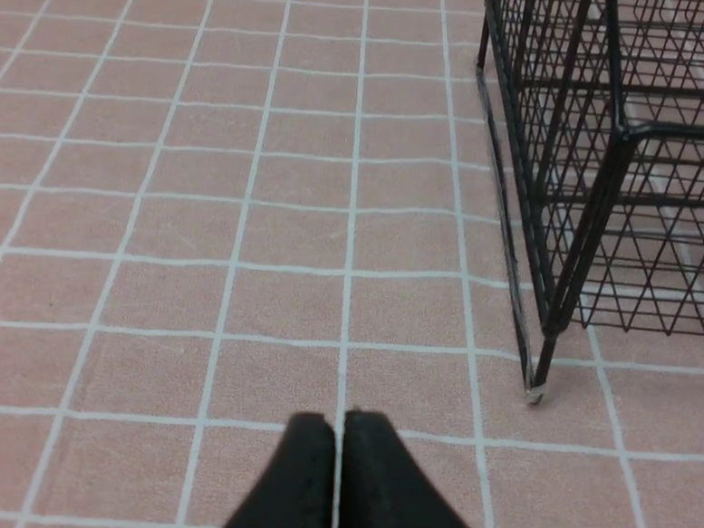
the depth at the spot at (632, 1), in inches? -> 20.3
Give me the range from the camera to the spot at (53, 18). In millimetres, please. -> 483
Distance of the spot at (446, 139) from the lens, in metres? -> 0.410
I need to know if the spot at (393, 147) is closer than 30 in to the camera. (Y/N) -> Y
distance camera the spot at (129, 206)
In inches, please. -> 14.1
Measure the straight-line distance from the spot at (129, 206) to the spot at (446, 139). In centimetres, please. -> 15.8
